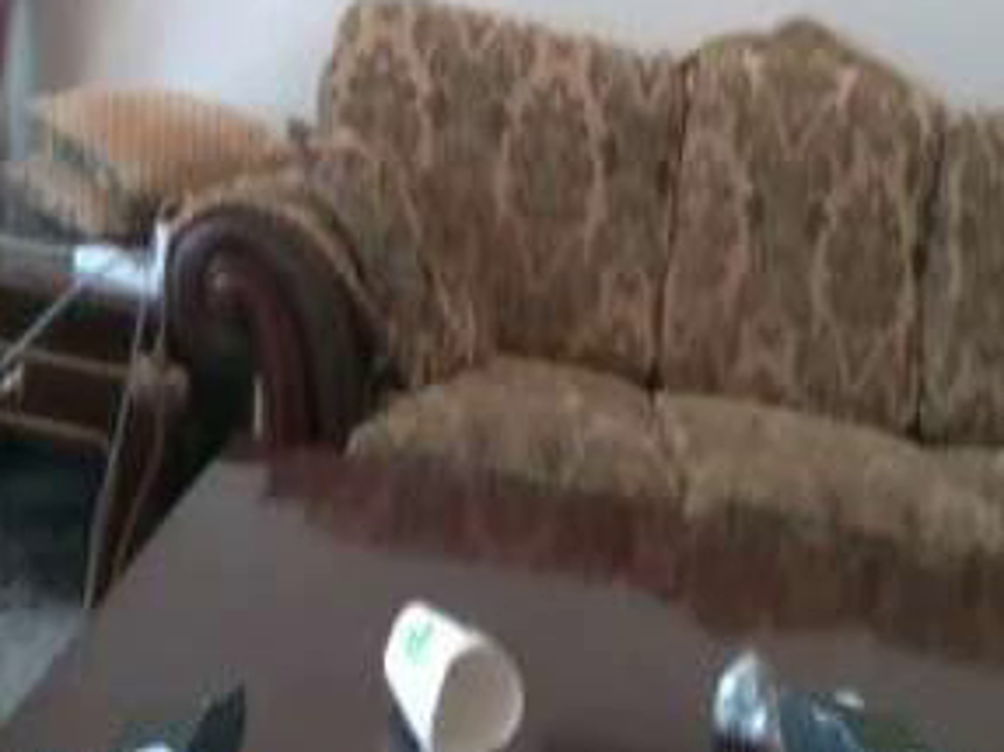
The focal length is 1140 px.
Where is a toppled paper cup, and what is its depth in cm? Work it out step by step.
Position in the image: (456, 687)
Opposite edges: (401, 708), (505, 651)
Span in the image = √((505 - 401)² + (708 - 651)²) = 119 px
True span ≈ 8.2 cm
Depth = focal length × true span / span in the image = 1140 × 8.2 / 119 = 78.6 cm
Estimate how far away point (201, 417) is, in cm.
191.7
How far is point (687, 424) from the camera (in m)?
2.094
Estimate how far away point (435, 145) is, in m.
2.377
